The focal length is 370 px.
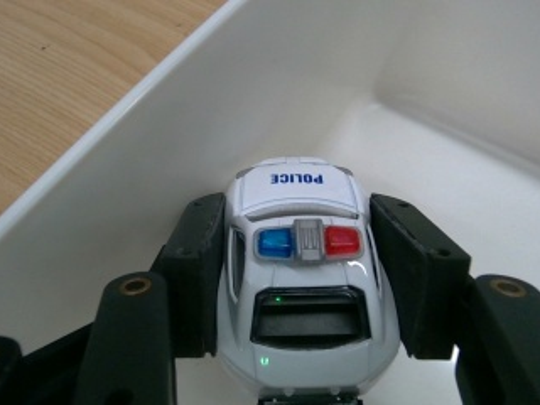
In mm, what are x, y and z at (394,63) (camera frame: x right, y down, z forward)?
(55, -62, 163)

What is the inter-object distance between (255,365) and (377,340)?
0.89 inches

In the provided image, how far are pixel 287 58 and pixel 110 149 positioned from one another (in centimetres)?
6.1

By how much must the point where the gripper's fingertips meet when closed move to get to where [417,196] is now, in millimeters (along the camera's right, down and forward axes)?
(57, -9, 49)

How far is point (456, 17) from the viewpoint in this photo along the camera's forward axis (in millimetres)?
139

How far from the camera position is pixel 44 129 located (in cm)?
18.6

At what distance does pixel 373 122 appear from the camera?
0.581ft

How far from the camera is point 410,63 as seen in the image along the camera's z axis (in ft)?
0.528

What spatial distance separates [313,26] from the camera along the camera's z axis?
11.0cm

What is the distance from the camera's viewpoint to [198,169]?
3.94 inches

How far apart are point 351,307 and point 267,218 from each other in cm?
2.5

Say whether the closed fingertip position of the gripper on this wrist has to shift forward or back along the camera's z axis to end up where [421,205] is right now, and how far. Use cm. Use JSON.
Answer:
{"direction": "forward", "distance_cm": 4.8}

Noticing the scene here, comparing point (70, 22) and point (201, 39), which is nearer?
point (201, 39)

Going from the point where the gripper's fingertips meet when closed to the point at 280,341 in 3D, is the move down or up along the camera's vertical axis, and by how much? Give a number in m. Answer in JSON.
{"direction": "down", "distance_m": 0.019}

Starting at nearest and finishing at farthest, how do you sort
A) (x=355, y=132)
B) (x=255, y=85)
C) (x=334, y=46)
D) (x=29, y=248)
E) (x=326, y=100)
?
1. (x=29, y=248)
2. (x=255, y=85)
3. (x=334, y=46)
4. (x=326, y=100)
5. (x=355, y=132)

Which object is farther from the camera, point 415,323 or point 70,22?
point 70,22

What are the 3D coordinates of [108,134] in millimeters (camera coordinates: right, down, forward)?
(-31, -13, 71)

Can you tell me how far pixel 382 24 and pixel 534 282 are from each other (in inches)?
4.65

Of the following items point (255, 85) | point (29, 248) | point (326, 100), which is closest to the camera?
point (29, 248)

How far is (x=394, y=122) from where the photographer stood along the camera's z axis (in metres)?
0.177

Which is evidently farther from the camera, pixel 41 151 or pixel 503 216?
pixel 41 151

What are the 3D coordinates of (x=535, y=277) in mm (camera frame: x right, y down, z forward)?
(106, 30, 147)

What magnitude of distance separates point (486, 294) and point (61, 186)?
78mm

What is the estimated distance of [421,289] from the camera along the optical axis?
0.068m

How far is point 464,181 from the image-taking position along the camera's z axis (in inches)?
6.46

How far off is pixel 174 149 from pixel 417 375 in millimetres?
118

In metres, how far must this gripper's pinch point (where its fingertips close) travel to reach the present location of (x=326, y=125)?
0.067
